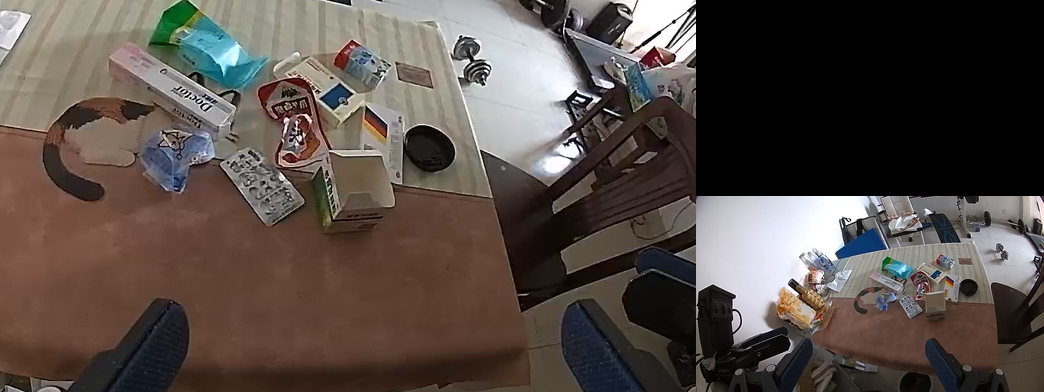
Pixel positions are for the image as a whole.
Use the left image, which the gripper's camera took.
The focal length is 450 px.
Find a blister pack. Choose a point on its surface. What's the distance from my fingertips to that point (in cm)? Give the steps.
Where the fingertips would meet: pixel (373, 286), depth ≈ 13.1 cm
Blister pack: pixel (262, 185), depth ≈ 59.2 cm
Ahead = object depth - fingertip depth = 59.2 - 13.1 = 46.1 cm
Right of the fingertips ≈ -15.1 cm
Down from the fingertips ≈ -1.3 cm
Distance = √(ahead² + right² + down²) = √(46.1² + (-15.1)² + (-1.3)²) = 48.5 cm
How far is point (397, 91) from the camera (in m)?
0.802
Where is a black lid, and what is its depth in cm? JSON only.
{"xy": [430, 148], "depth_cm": 75.3}
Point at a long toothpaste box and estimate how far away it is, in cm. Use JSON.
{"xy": [174, 90], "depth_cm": 58.5}
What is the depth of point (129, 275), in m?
0.455
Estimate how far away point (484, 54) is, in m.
2.427
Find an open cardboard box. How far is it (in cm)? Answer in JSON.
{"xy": [356, 192], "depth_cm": 56.4}
